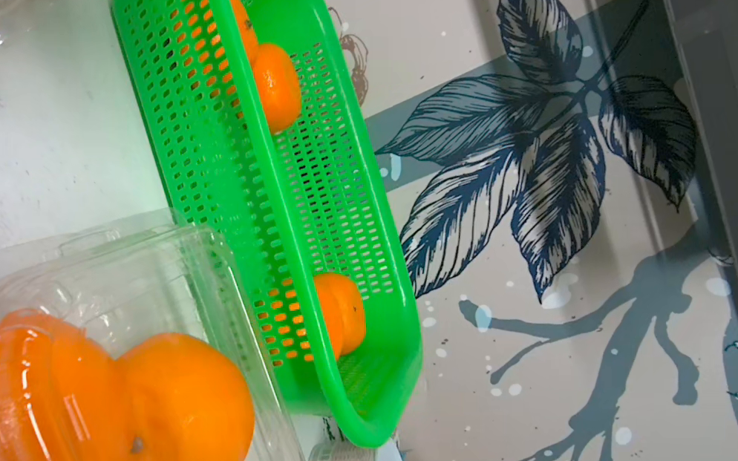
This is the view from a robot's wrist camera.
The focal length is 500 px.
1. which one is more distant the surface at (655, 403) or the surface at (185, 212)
the surface at (655, 403)
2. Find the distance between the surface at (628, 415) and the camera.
approximately 616 millimeters
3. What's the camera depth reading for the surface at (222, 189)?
approximately 308 millimeters
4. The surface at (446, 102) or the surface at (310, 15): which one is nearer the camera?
the surface at (310, 15)
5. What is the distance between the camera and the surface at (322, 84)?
approximately 537 millimeters
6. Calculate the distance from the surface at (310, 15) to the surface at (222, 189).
approximately 280 millimeters
